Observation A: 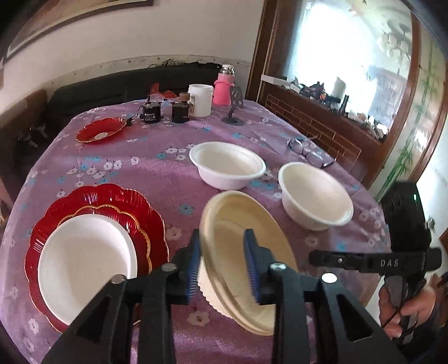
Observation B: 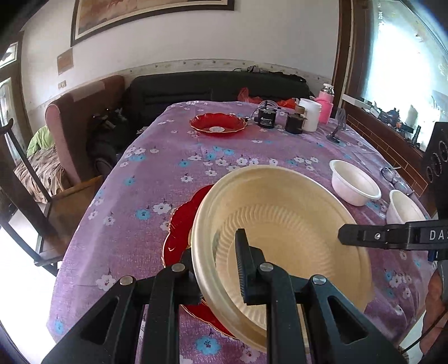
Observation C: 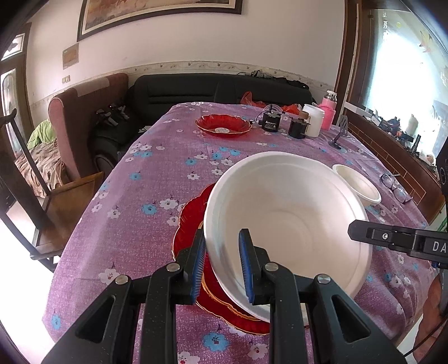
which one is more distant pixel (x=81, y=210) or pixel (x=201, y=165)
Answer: pixel (x=81, y=210)
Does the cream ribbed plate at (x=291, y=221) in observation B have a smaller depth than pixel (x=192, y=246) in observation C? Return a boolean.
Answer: false
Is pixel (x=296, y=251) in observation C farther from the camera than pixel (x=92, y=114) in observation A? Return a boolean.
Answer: false
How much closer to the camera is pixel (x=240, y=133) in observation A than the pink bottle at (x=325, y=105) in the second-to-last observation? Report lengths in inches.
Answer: 3.6
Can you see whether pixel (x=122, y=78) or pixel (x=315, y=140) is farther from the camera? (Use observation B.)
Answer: pixel (x=122, y=78)
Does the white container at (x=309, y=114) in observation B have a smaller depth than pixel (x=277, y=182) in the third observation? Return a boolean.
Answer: false
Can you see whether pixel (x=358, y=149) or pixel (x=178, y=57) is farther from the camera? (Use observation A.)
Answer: pixel (x=178, y=57)
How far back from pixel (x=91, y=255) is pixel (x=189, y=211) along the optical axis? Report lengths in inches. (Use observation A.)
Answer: 3.9
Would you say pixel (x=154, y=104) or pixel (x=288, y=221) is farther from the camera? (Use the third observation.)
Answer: pixel (x=154, y=104)
